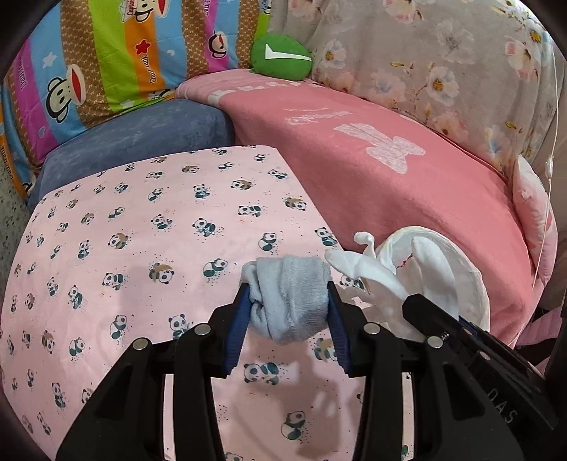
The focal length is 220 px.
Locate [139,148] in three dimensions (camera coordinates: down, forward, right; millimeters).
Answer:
(-240, 486, -428)

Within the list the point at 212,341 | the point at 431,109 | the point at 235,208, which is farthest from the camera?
the point at 431,109

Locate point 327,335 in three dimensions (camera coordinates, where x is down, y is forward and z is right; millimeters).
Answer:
(111, 213, 42)

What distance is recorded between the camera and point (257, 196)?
0.349 m

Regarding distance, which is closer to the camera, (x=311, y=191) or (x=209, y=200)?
(x=209, y=200)

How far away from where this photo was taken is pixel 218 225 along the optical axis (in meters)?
0.298

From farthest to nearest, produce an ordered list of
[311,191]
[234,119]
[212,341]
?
[234,119]
[311,191]
[212,341]

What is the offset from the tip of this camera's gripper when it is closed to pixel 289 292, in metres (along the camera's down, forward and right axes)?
(-0.003, -0.018, 0.001)

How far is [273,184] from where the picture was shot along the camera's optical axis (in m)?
0.377

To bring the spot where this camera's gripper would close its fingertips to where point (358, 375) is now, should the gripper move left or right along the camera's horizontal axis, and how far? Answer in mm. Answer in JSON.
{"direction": "right", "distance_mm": 24}

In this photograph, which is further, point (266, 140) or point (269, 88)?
point (269, 88)

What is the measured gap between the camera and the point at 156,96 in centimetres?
70.7

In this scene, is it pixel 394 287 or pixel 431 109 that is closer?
pixel 394 287

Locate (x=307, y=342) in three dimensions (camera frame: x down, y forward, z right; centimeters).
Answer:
(11.4, 20.7, 2.0)

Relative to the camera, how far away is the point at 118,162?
0.441 metres

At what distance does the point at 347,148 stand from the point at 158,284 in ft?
1.411

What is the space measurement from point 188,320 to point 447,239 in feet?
1.403

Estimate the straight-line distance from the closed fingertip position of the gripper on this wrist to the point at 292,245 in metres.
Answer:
0.163

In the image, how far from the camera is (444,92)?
0.598 m

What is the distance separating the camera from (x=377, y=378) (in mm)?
49

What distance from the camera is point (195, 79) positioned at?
76.2 cm

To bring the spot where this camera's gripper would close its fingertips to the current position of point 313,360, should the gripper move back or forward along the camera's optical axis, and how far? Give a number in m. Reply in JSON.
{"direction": "forward", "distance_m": 0.064}

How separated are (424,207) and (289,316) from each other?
0.376 metres

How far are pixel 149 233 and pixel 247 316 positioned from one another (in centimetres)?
24.5

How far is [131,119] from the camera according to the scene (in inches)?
23.40

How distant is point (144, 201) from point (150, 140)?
349mm

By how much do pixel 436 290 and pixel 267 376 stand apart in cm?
16.8
